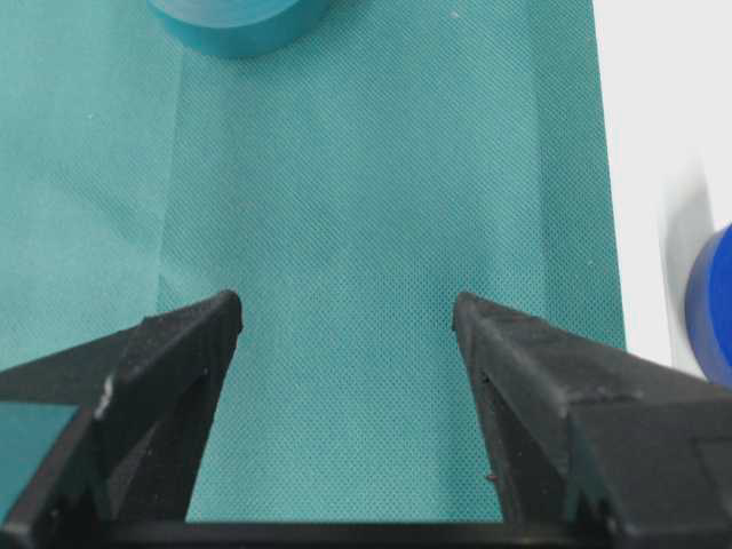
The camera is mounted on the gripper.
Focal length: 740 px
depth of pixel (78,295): 0.24 m
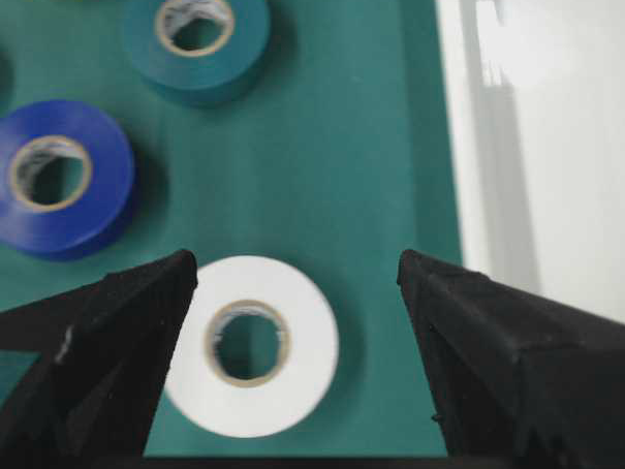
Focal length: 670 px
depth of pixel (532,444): 0.09 m
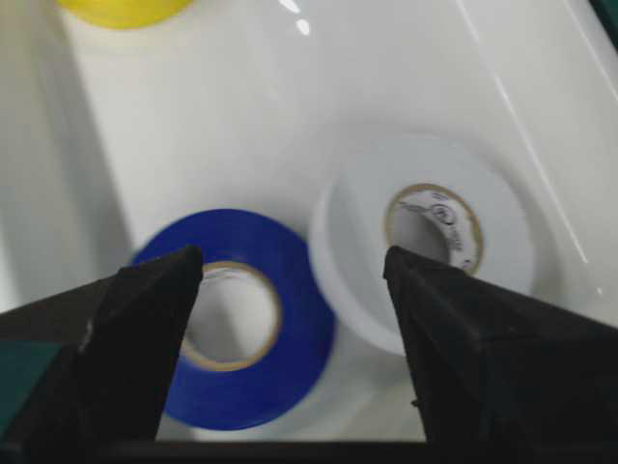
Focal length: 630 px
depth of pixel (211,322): 0.22 m
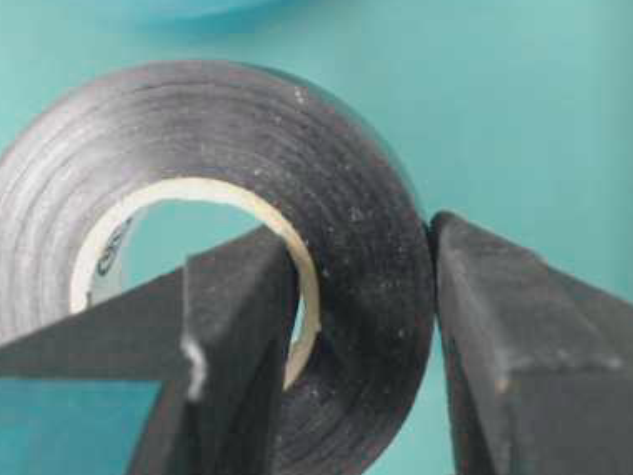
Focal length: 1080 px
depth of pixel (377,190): 0.14 m
